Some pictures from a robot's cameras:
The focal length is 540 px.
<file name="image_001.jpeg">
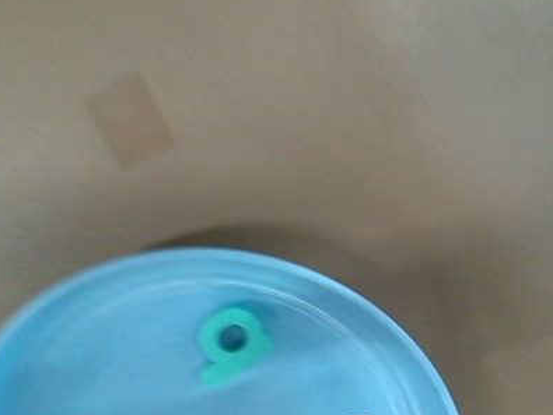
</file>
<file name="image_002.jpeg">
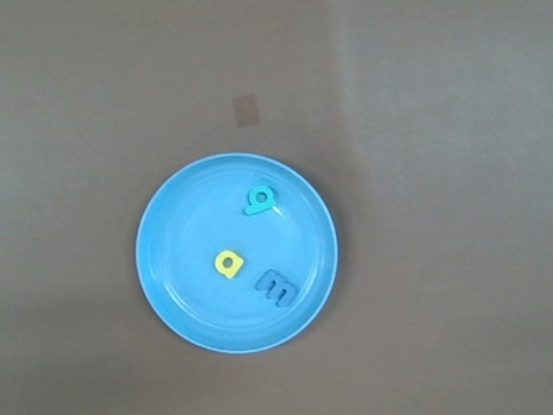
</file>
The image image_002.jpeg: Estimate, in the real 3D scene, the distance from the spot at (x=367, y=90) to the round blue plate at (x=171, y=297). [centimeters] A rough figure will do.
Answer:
29
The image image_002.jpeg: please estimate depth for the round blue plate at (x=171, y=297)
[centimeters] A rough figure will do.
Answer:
54
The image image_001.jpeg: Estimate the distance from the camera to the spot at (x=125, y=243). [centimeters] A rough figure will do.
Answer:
20
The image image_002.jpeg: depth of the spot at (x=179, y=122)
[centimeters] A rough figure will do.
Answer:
55
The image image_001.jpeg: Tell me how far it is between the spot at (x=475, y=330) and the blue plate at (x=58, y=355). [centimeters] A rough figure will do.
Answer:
16
